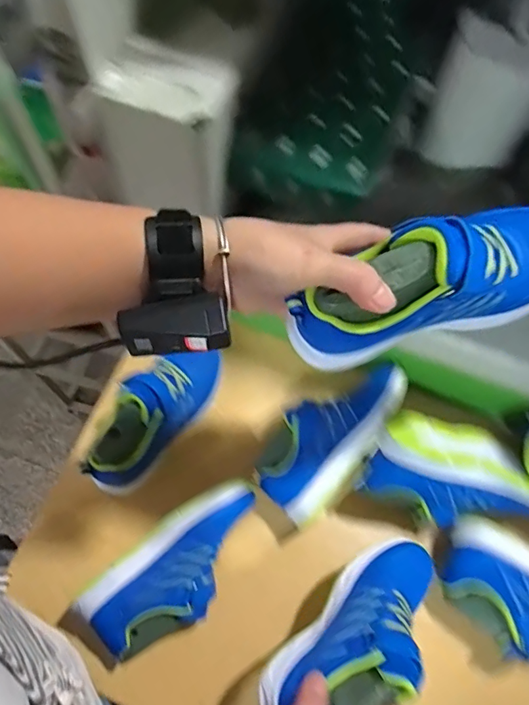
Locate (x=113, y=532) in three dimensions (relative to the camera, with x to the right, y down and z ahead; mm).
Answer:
(-183, 218, 563)

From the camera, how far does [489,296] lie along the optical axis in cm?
37.0

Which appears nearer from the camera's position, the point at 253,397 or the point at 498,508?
the point at 498,508

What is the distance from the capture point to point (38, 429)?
1383 mm

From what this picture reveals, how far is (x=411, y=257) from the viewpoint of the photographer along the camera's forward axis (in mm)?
329

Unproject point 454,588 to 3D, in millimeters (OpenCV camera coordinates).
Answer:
(202, 254, 512)

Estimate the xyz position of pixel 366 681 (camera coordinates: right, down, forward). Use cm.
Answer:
(8.6, 27.7, 39.0)

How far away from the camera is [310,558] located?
55.6 centimetres

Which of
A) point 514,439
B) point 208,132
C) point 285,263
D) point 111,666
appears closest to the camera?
point 285,263

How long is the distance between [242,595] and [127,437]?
0.743ft

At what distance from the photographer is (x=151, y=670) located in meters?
0.498

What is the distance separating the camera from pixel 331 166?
1.610 ft

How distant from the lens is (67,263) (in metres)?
0.304

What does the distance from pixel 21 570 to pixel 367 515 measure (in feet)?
1.337

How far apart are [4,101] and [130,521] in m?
0.436

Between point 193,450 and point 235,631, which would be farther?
point 193,450

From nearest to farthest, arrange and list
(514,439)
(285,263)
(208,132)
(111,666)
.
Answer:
(285,263), (208,132), (111,666), (514,439)

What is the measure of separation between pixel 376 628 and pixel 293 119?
47.5 cm

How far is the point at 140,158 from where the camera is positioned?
480 millimetres

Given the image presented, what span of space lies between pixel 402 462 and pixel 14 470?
3.976ft

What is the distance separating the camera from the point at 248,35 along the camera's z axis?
0.469 meters

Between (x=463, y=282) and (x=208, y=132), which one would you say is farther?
(x=208, y=132)

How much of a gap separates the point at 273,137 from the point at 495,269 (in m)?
0.254
